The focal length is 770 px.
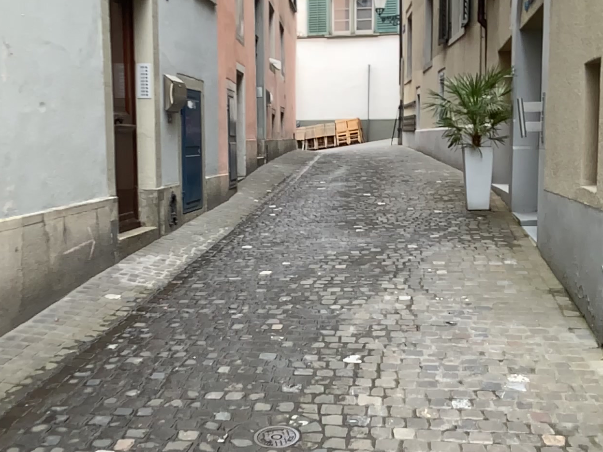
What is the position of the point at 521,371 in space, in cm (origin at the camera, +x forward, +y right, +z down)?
(374, 107, 71)

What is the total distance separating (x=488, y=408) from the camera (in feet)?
11.0

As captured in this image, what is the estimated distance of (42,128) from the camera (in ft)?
15.3

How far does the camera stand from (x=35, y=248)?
4.63 meters

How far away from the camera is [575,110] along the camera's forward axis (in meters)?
4.64

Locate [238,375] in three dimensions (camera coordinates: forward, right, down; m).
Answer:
(3.78, -0.31, 0.74)

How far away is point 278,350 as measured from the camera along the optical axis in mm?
4126

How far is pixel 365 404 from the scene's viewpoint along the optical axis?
11.2ft

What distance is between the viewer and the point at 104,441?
3122mm

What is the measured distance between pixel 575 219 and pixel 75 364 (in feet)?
9.66

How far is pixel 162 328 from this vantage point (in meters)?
4.56

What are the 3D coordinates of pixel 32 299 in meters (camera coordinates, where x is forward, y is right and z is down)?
(4.63, -1.63, 0.44)

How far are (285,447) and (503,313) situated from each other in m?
2.06

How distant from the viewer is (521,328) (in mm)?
4361
